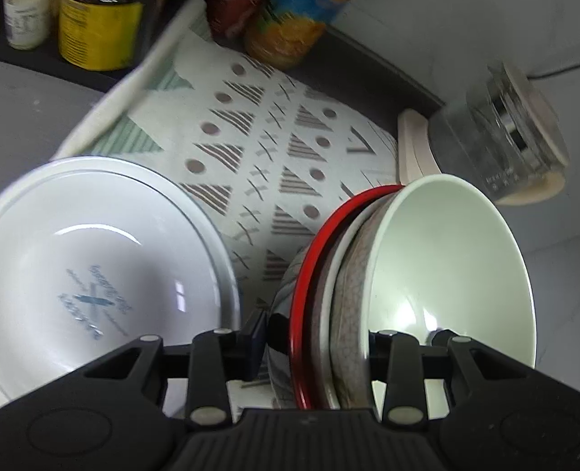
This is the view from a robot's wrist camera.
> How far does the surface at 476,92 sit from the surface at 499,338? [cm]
29.7cm
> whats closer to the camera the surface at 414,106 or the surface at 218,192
the surface at 218,192
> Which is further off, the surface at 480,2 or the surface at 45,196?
the surface at 480,2
